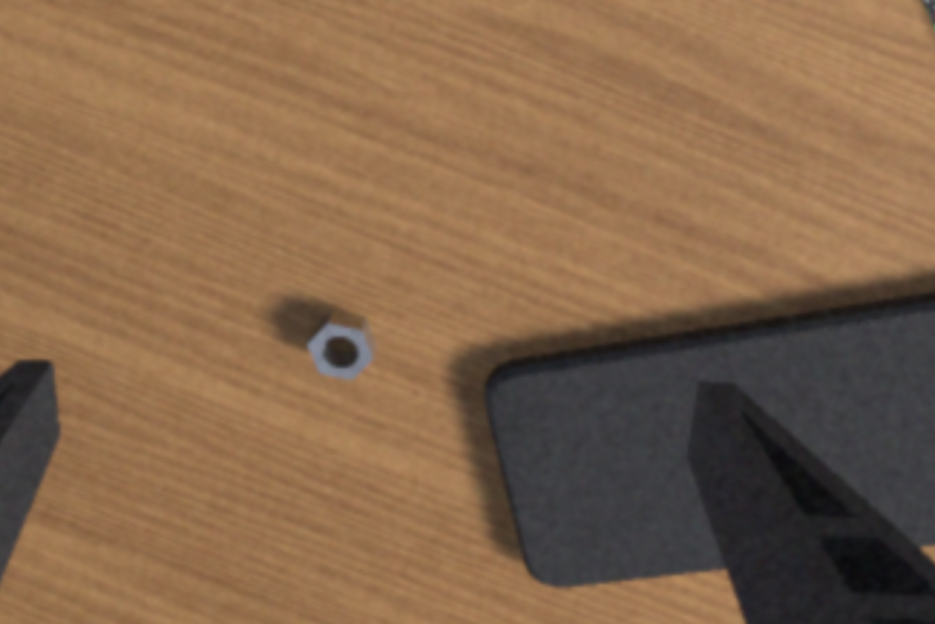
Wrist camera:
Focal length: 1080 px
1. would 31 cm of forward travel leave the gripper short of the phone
nope
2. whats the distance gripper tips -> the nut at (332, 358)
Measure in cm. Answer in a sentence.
I estimate 17.4 cm.
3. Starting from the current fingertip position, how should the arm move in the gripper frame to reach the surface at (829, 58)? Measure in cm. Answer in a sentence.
Go 10.8 cm to the right, 0.3 cm up and 14.7 cm forward.
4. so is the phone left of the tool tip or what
nope
